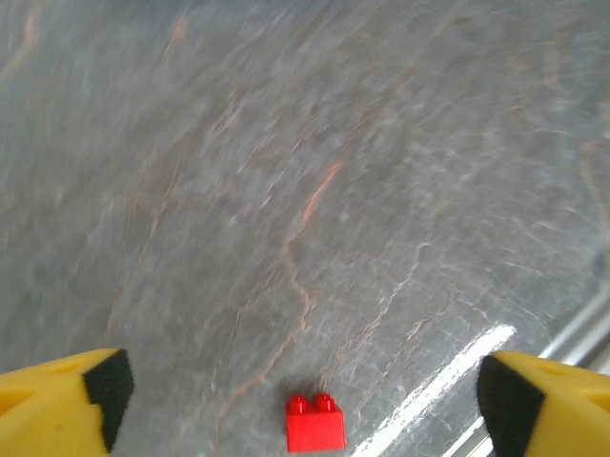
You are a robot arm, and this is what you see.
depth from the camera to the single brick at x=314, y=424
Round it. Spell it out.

Twenty centimetres.

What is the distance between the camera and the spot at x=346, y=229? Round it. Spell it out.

Twenty-seven centimetres.

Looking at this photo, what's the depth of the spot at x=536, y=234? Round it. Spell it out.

Twenty-eight centimetres.

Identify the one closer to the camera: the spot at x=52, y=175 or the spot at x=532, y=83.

The spot at x=52, y=175.

